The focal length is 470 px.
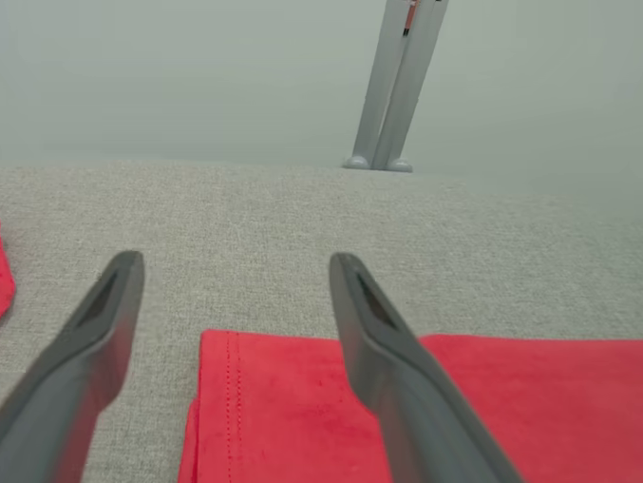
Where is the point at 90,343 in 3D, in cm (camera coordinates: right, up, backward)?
(-3.9, -1.7, -7.3)

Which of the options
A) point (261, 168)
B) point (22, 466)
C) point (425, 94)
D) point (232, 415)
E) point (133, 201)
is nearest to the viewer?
point (22, 466)

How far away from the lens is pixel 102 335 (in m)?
0.075

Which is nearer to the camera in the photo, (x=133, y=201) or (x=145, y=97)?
(x=133, y=201)

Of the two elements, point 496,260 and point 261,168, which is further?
point 261,168

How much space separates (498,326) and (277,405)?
140mm

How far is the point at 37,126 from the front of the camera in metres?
0.640

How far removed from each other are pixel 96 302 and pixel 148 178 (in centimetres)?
30.3

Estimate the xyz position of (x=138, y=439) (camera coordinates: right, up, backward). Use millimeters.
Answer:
(-77, -85, -186)

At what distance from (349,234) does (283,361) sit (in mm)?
131

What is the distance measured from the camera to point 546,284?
1.053 ft

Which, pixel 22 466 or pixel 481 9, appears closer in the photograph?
pixel 22 466

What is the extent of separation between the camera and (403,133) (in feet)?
2.442

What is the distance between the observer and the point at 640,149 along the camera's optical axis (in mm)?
816

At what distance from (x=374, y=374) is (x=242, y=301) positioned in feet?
0.602

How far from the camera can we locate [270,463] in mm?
183

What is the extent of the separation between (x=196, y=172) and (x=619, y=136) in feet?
2.276

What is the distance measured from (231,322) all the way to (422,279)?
0.125m

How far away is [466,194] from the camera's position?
1.373 feet

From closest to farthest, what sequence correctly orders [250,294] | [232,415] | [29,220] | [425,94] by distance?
[232,415] < [250,294] < [29,220] < [425,94]

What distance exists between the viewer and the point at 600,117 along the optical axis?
0.771m

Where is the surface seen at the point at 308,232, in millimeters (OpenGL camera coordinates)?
(-10, 6, -325)

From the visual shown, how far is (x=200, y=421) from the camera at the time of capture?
0.187 meters
